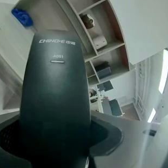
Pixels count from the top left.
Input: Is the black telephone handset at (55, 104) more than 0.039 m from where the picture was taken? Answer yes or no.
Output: yes
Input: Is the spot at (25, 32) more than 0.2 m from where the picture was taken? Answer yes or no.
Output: yes
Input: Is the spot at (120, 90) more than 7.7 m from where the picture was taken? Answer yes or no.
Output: no
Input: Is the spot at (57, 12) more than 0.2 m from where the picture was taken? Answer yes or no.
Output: yes
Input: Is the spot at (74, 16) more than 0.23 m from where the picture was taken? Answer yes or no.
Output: yes
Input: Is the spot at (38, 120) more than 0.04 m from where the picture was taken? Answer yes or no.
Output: yes
